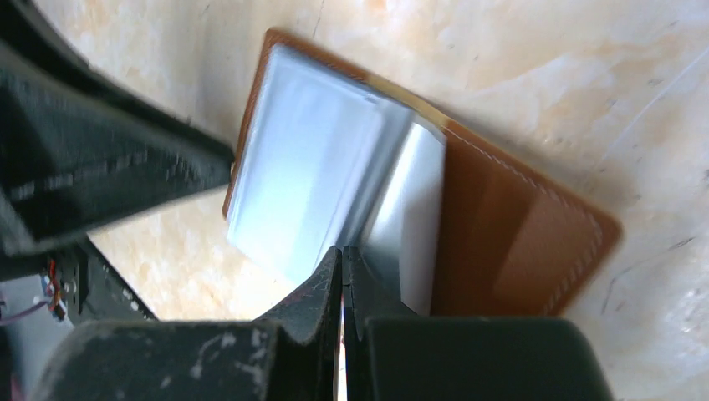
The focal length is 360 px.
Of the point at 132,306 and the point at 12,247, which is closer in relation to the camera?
the point at 12,247

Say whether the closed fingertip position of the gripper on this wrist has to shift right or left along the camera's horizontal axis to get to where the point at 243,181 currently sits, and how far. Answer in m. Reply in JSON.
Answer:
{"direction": "left", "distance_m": 0.047}

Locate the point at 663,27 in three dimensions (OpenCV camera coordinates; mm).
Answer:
(78, -44, 90)

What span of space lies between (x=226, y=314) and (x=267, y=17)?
17.3 centimetres

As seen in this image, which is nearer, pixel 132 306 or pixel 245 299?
pixel 245 299

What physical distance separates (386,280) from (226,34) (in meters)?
0.15

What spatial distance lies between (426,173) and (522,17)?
0.179ft

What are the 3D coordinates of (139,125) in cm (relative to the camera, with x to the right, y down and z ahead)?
(-8.9, -3.2, 14.8)

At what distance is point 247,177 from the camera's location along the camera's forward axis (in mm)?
162

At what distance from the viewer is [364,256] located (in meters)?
0.14

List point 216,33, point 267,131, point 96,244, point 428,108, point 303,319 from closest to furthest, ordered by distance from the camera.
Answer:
point 303,319
point 428,108
point 267,131
point 216,33
point 96,244

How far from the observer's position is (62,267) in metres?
0.39

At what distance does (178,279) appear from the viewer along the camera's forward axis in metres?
0.26

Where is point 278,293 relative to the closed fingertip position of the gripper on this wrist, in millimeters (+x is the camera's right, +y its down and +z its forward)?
(-37, 28, 45)

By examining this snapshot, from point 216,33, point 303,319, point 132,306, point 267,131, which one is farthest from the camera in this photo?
point 132,306

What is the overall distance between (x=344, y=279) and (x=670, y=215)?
9.0 cm

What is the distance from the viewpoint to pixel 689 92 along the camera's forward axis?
89mm

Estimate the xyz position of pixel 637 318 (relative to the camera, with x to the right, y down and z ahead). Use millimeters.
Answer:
(80, 33, 101)

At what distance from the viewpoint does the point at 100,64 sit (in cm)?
29.0

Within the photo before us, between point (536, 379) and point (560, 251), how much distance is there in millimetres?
86

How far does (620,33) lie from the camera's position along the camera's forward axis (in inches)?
3.74

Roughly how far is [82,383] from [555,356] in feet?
0.13

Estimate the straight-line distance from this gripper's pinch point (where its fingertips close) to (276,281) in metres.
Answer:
0.06

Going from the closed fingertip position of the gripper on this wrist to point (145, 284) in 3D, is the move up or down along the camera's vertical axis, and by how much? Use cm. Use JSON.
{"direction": "down", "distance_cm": 4.6}

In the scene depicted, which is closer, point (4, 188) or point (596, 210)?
point (596, 210)

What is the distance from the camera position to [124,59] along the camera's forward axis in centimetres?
26.5

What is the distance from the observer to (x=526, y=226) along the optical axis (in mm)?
109
